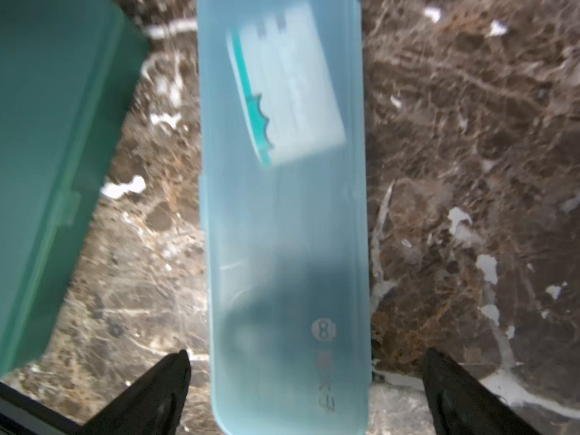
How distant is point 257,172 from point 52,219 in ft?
0.35

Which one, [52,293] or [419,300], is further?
[52,293]

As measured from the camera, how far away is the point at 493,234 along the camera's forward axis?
0.10m

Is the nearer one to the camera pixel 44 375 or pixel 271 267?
pixel 271 267

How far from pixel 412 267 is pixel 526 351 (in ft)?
0.19

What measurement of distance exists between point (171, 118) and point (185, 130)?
0.01 m

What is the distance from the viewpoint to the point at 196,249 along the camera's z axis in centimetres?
13.6

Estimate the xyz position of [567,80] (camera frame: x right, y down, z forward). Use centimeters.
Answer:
(11.7, -5.4, 9.7)

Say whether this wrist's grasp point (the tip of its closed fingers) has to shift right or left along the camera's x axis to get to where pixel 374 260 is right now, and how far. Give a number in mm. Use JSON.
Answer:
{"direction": "right", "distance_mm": 35}

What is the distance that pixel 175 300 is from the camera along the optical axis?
0.14 metres

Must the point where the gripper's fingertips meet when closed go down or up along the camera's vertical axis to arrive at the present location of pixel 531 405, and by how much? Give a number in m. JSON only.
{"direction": "down", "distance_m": 0.025}

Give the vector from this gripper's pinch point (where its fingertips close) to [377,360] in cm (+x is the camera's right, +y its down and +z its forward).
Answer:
(3.7, 1.3, 2.1)

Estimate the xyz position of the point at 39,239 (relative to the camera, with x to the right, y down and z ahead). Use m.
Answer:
(-0.123, 0.010, 0.127)

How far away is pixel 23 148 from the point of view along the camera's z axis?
12.6cm

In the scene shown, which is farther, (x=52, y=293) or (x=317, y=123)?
(x=52, y=293)

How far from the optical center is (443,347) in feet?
0.36

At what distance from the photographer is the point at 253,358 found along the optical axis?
0.339ft

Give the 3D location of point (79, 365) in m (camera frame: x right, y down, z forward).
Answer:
(-0.129, 0.085, 0.155)

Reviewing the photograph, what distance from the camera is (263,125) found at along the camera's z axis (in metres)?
0.11

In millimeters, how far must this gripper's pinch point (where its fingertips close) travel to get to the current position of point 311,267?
33

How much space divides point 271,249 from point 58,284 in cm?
13.3

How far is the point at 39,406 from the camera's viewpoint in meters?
0.16

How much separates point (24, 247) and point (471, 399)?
0.640 feet

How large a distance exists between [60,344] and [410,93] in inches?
9.45

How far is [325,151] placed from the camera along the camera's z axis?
0.10 metres
